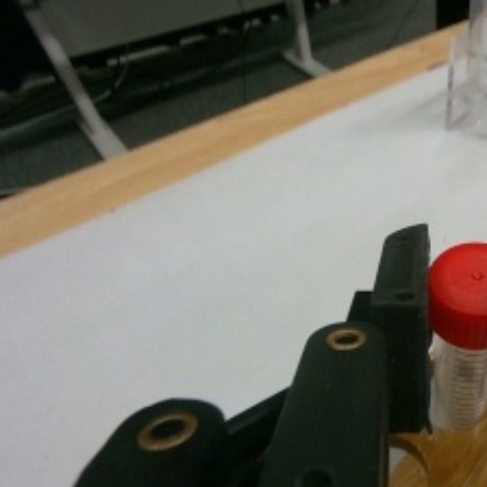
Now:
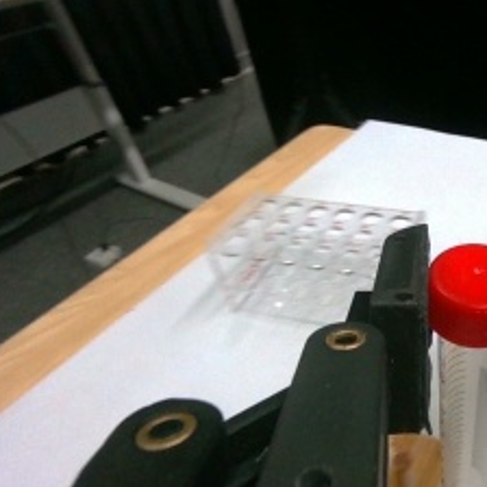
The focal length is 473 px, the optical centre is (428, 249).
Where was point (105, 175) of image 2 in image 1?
[273, 48]
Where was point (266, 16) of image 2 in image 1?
out of view
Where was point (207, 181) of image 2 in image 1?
hidden
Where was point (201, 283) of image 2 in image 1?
[412, 101]
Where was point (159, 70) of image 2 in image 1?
out of view
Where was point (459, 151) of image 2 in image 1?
out of view
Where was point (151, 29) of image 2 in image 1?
out of view
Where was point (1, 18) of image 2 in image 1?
out of view
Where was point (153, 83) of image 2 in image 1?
out of view
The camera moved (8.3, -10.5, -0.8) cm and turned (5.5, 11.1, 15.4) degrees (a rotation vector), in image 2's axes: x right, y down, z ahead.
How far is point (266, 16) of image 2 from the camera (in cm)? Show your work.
Match in image 1: out of view, so can't triangulate
Estimated depth ≈ 134.2 cm
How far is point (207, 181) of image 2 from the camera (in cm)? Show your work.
Match in image 1: hidden, so can't triangulate
Estimated depth ≈ 173.7 cm
